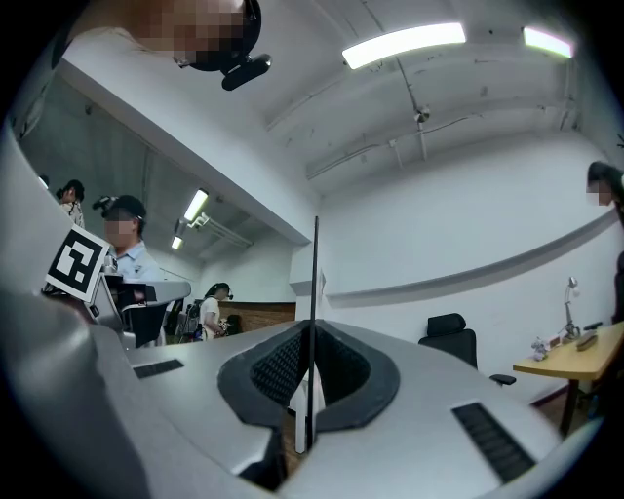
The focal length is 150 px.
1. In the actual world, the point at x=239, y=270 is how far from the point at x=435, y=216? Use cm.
Straight line: 388 cm.
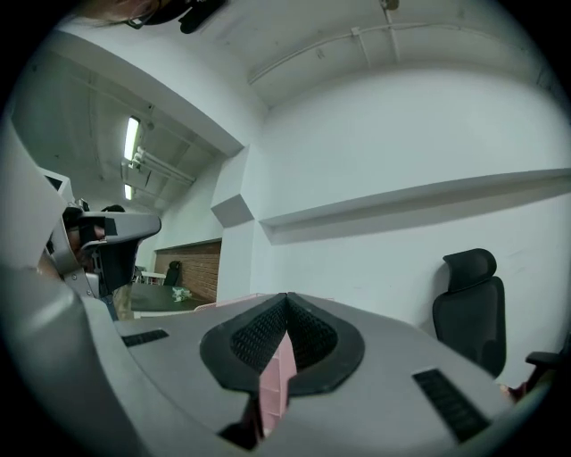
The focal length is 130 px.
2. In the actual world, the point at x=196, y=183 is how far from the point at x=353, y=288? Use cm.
Straight line: 310 cm.
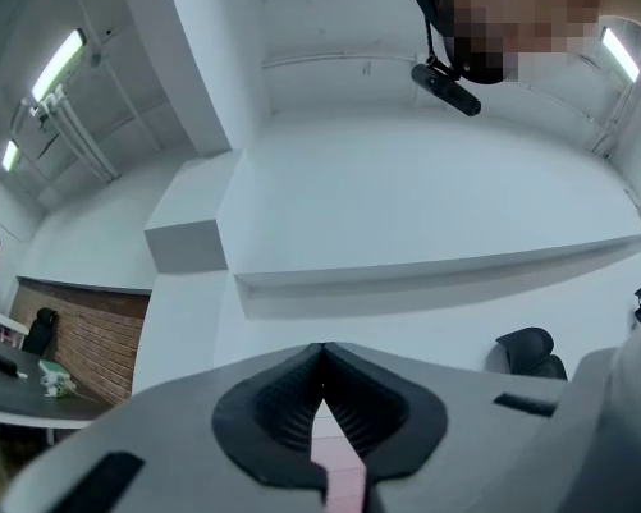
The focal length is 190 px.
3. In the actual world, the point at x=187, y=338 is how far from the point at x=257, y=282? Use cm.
Straight line: 37 cm.
